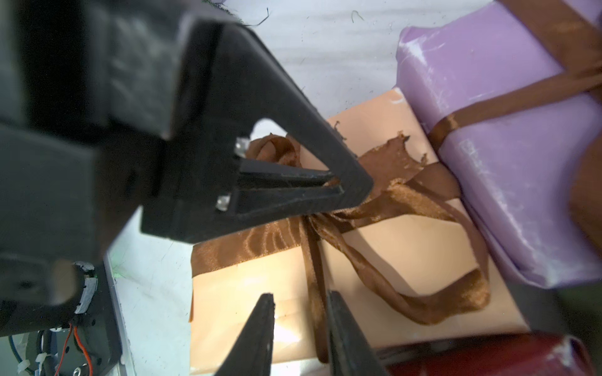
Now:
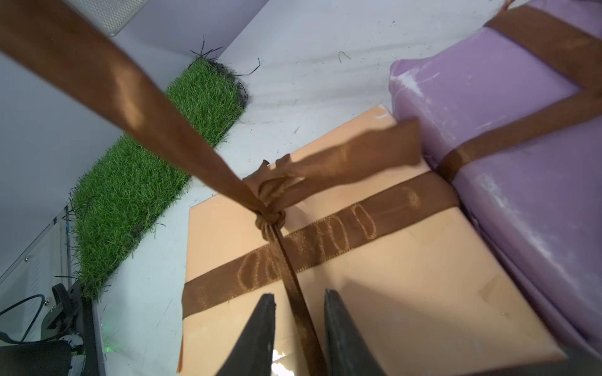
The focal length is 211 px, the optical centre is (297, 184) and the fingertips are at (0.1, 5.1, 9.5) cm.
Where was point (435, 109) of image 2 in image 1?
[435, 78]
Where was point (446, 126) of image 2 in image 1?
[443, 95]
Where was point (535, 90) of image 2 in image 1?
[524, 68]
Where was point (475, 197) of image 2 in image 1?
[456, 160]
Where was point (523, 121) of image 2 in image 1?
[509, 96]
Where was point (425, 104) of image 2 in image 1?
[427, 73]
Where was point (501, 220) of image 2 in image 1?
[474, 179]
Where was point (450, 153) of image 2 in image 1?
[442, 120]
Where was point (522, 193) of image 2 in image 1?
[496, 158]
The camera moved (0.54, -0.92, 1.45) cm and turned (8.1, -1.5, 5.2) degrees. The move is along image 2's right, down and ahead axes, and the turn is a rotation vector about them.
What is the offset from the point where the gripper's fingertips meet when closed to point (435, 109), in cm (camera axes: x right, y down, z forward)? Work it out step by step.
In image 1: (435, 78)
Lens distortion: small
With the camera's turn undone = (435, 78) rotated by (-8.1, 1.5, -5.2) degrees = (426, 100)
Parallax in x = 426 - 435 = -9 px, too small to triangulate
Estimated depth ≈ 10.7 cm
Right of the camera ≈ 7.0 cm
Down from the camera ≈ -3.5 cm
From the fingertips = (right, down, depth) - fingertips = (7.0, -3.5, 10.7) - (0.1, 5.1, 9.5) = (6.9, -8.6, 1.2) cm
Between the fingers? no
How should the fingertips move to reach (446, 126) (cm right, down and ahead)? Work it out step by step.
In image 1: (443, 95)
Lens distortion: small, but non-square pixels can throw off triangulation
Estimated depth ≈ 10.1 cm
Right of the camera ≈ 7.2 cm
Down from the camera ≈ -2.6 cm
From the fingertips = (right, down, depth) - fingertips = (7.2, -2.6, 10.1) - (0.1, 5.1, 9.5) = (7.1, -7.7, 0.6) cm
Between the fingers? no
